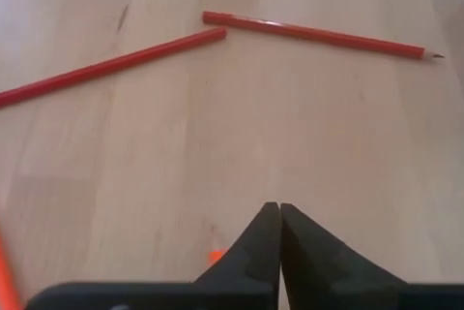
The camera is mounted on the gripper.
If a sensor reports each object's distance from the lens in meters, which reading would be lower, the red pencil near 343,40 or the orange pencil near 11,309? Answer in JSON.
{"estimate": "the orange pencil"}
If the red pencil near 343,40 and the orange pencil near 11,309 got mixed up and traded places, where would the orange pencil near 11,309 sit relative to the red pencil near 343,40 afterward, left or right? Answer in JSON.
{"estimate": "right"}
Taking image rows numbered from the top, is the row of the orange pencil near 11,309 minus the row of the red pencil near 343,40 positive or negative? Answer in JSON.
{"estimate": "positive"}
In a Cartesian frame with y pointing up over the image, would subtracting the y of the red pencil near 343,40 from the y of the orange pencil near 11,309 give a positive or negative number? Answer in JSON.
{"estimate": "negative"}
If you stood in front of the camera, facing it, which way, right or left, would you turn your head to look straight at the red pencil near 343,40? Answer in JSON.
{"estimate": "left"}
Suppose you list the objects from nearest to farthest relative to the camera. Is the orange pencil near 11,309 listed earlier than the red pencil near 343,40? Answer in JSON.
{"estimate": "yes"}
